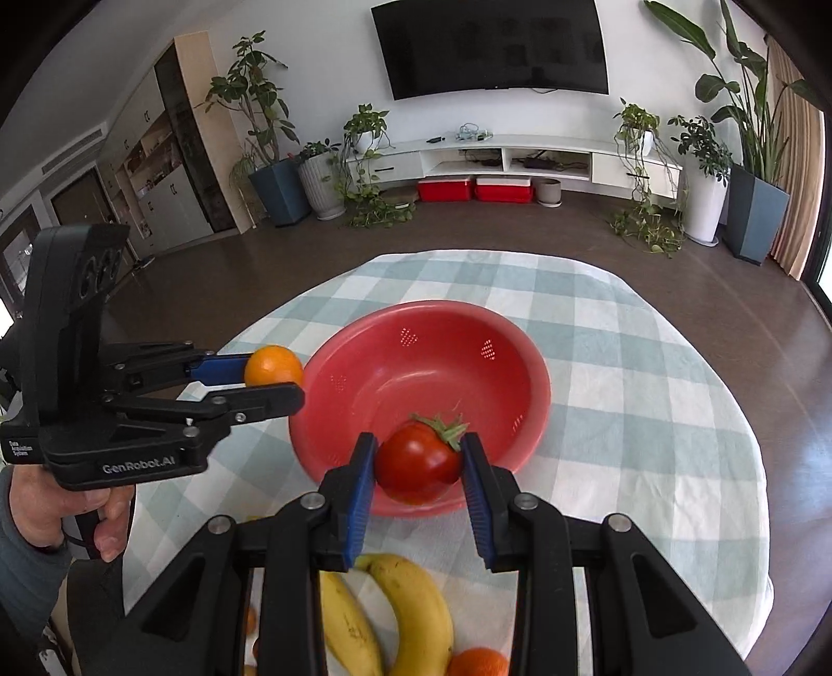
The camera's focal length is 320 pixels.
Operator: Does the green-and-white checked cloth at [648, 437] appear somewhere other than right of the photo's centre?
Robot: No.
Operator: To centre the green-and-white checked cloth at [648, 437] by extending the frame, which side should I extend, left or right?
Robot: Right.
